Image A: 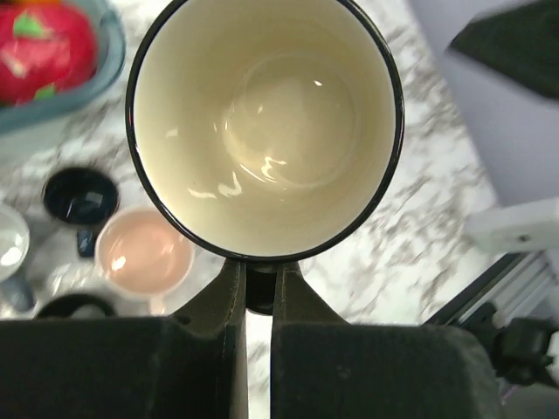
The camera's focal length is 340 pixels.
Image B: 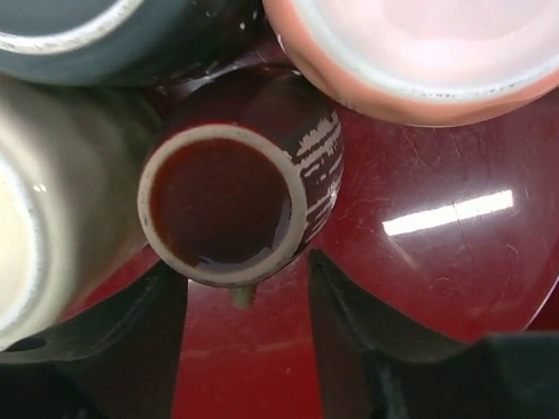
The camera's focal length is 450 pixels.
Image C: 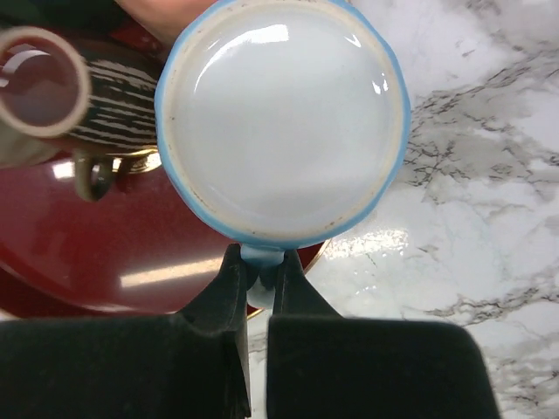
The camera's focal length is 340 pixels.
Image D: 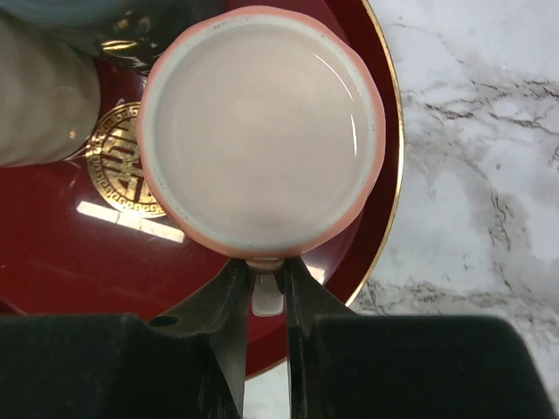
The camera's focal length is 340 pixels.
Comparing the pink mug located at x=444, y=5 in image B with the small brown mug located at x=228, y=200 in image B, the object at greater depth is the small brown mug.
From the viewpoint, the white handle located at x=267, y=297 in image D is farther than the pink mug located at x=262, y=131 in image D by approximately 0.029 metres.
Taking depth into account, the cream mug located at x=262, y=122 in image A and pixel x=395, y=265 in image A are 0.460 metres apart.
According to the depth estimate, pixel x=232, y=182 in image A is 0.148 metres from the camera.
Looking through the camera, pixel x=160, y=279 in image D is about 0.228 metres away.
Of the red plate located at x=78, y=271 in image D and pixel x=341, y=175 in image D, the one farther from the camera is the red plate located at x=78, y=271 in image D.
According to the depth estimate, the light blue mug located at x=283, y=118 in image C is 0.104 metres from the camera.
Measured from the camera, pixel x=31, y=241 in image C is 0.237 metres away.
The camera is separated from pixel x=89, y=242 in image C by 0.237 metres.
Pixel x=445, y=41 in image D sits 0.200 metres from the camera.
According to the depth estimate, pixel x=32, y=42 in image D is 0.133 metres from the camera.
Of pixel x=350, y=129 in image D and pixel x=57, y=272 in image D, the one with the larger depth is pixel x=57, y=272 in image D.
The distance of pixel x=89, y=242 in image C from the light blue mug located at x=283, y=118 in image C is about 0.196 metres.
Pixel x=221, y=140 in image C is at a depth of 0.105 metres.
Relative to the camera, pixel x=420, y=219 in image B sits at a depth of 0.194 metres.
